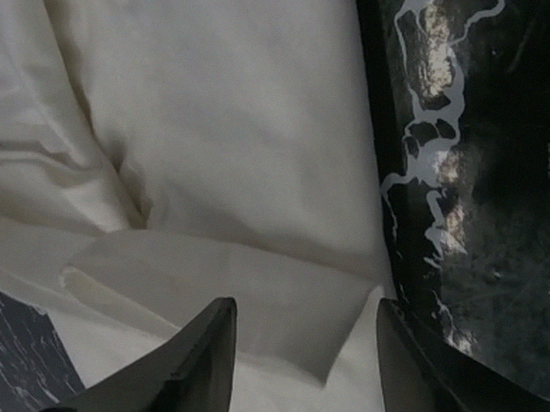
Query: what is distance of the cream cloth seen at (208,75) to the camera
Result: 18 cm, roughly.
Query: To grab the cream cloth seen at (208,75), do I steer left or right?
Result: It's left for the cream cloth seen at (208,75).
